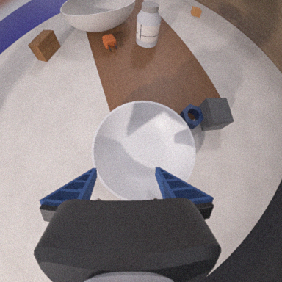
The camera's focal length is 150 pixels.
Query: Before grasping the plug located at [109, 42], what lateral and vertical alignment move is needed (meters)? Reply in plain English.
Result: Roughly 0.031 m to the left and 0.199 m up.
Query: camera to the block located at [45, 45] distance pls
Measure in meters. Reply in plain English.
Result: Roughly 0.229 m.
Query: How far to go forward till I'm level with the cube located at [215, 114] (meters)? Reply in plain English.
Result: 0.037 m from the fingertips.
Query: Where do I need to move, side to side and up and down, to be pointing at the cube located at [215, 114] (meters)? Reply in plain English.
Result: Move 0.127 m to the right and 0.065 m up.
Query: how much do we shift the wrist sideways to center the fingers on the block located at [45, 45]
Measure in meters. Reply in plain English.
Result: Roughly 0.165 m to the left for the block located at [45, 45].
